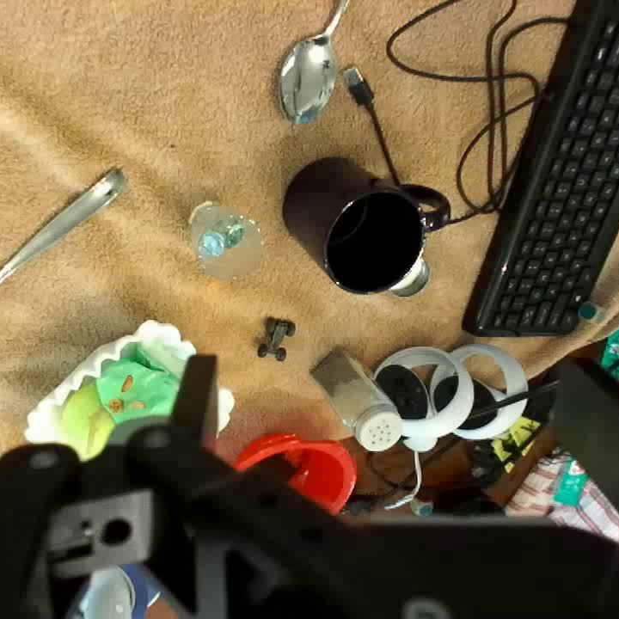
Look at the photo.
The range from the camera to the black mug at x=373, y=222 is 52 centimeters.
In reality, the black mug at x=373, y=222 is 12 centimeters wide.
